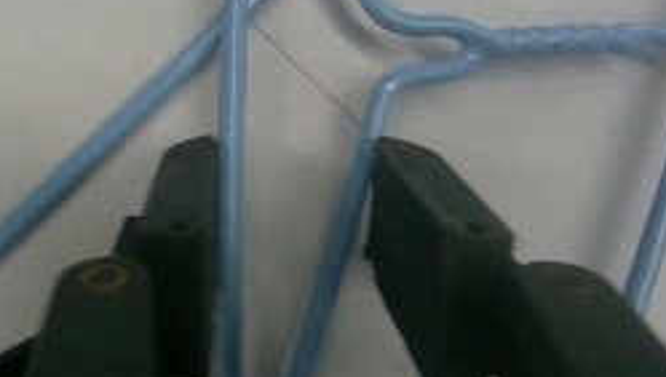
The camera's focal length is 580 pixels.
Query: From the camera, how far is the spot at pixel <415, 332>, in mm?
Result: 80 millimeters
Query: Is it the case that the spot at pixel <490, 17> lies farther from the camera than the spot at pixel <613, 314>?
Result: Yes
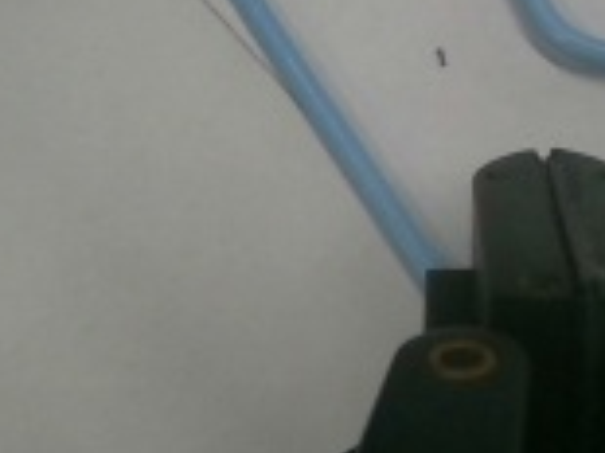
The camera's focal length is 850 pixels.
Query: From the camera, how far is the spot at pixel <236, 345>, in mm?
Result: 126 millimeters
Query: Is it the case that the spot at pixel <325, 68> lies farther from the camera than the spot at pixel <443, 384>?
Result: Yes
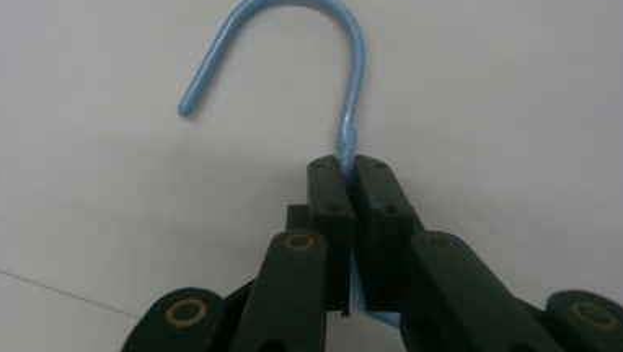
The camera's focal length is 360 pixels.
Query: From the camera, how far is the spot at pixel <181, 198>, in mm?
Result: 121 millimeters
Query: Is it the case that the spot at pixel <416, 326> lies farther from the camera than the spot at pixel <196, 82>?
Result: No
